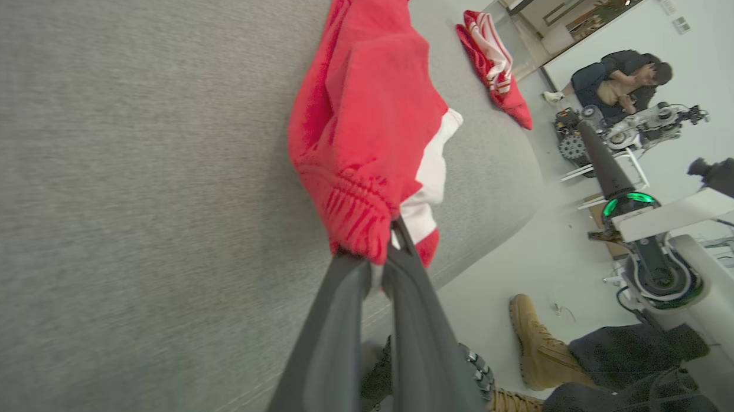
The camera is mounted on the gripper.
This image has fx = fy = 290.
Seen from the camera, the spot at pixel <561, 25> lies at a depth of 3.68 m.
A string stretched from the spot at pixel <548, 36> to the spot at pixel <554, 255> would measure 3.83 m.
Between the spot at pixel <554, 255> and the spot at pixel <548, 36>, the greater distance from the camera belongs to the spot at pixel <548, 36>.
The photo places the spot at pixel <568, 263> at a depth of 1.53 m.
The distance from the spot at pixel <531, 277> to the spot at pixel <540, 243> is 0.28 m.
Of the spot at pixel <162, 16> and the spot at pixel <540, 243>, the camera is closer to the spot at pixel <162, 16>.
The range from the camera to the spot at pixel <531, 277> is 1.18 m.
